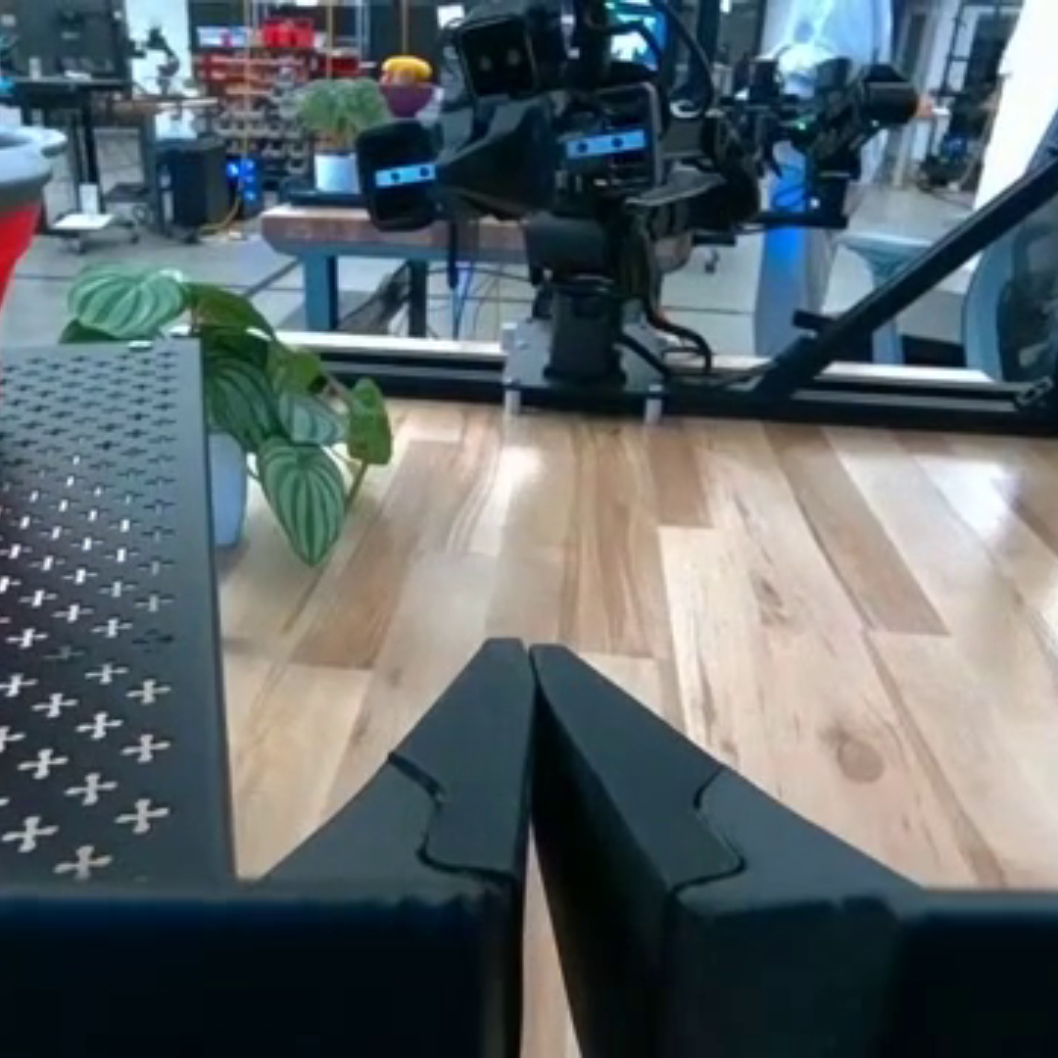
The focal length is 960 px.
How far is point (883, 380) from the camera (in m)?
0.766
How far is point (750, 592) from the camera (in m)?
0.463
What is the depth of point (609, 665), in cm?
40.8
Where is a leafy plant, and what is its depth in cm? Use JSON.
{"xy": [310, 424], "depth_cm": 46.4}
